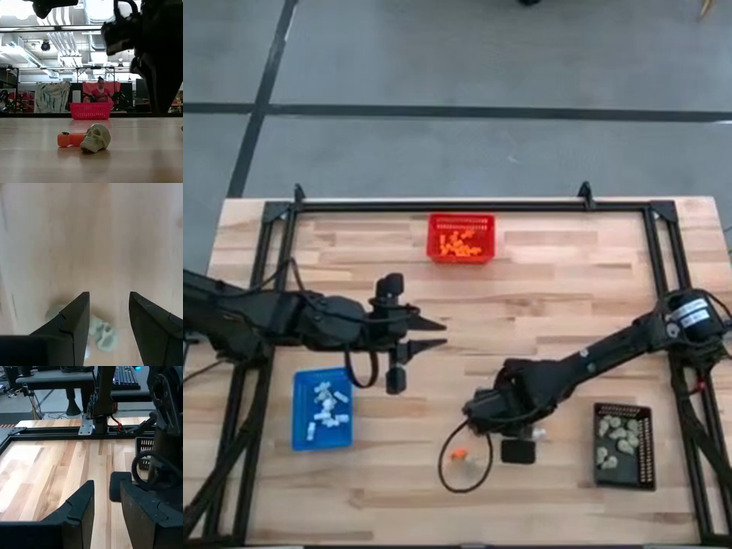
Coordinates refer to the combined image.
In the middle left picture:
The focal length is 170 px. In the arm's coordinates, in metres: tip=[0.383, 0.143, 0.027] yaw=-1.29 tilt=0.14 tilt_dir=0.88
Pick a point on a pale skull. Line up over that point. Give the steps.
Pale skull: pixel (103, 333)
Where the gripper would land: (112, 286)
Gap right in the image ≈ -0.008 m
Gap up in the image ≈ -0.045 m
Image right, in the arm's axes = (cos(yaw), sin(yaw)) = (cos(-1.29), sin(-1.29)) = (0.277, -0.961)
Image up, in the arm's axes = (-sin(yaw), cos(yaw)) = (0.961, 0.277)
Move = gap right · image right + gap up · image up = -0.008 · (0.277, -0.961) + (-0.045) · (0.961, 0.277) = (-0.045, -0.005) m
Target = tip + move = (0.383, 0.143) + (-0.045, -0.005) = (0.338, 0.138) m
Distance to move = √((-0.045)² + (-0.005)²) = 0.045 m
Lined up before the move (within 0.02 m)? 0.045 ≥ 0.02, so no
